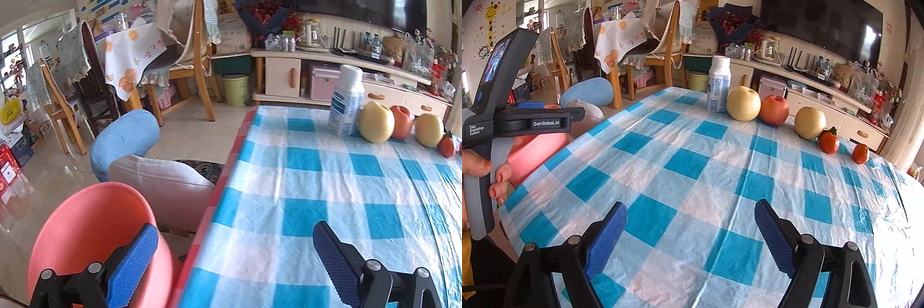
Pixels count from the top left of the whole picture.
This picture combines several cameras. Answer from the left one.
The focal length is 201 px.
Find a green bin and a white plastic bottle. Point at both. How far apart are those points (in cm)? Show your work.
Green bin: pixel (236, 89), depth ~ 142.0 cm
White plastic bottle: pixel (346, 100), depth ~ 29.6 cm
Offset in the image plane ~ 51.9 cm
Depth offset = 142.0 - 29.6 = 112.4 cm
Straight-line distance = sqrt(offset in the image plane**2 + depth offset**2) = sqrt(51.9**2 + 112.4**2) = 123.8 cm
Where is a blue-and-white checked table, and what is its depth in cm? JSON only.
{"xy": [301, 214], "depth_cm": 22.7}
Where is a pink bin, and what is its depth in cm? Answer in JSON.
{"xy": [82, 231], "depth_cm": 22.2}
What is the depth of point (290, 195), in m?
0.251
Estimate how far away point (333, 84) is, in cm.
113.9
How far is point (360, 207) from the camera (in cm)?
22.1
